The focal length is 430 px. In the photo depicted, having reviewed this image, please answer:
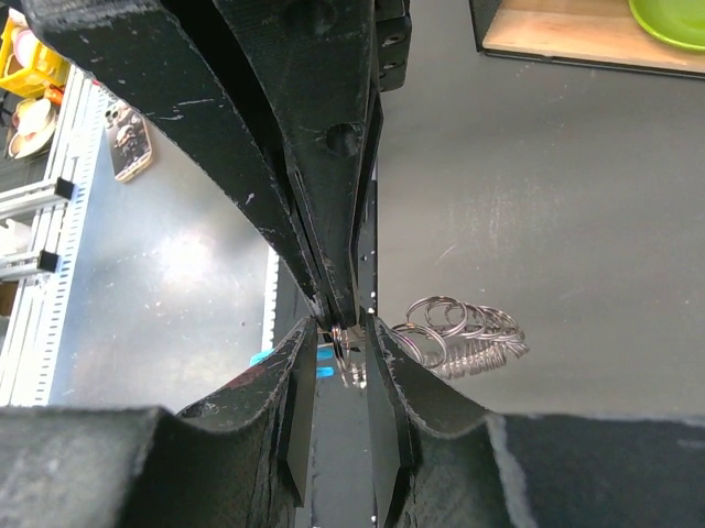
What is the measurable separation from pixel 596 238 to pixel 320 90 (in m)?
0.36

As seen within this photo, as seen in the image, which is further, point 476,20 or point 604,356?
point 476,20

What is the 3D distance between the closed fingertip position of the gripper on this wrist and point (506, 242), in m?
0.29

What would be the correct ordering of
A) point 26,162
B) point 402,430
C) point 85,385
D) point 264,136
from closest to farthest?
1. point 402,430
2. point 264,136
3. point 85,385
4. point 26,162

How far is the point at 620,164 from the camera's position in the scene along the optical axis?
37.5 centimetres

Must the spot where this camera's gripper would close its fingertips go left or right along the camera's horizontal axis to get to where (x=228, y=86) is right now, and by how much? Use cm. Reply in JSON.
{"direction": "left", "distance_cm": 1.9}

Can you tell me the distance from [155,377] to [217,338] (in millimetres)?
97

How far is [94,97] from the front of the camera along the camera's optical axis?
0.73 metres

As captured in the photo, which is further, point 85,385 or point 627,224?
point 85,385

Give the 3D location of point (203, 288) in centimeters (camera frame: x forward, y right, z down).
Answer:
(52.1, -18.0, 2.6)

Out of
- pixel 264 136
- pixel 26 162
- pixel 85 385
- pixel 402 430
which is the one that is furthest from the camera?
pixel 26 162

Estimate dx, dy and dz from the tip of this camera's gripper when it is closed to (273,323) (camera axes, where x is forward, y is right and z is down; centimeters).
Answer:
(31.8, -8.1, 4.1)

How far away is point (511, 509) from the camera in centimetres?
3.1

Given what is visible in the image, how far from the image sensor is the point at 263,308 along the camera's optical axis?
18.84 inches

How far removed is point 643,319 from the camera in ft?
1.11

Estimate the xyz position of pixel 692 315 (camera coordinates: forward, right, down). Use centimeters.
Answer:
(32.6, 26.0, 3.6)

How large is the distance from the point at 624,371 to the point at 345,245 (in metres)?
0.32

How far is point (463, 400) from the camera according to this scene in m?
0.08

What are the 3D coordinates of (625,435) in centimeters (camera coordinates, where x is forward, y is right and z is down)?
(3.3, 2.1, 1.3)

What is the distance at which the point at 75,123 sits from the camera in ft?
2.39

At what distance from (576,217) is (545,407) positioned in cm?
16.6

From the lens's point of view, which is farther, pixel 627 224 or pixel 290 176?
pixel 627 224

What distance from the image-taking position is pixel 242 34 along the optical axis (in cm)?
6.4

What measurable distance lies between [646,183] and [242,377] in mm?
396

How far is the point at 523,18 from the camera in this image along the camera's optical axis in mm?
438

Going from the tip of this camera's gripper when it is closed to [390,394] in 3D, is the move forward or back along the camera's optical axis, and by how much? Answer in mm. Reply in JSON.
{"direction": "back", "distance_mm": 63}

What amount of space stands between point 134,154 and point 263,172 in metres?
0.62
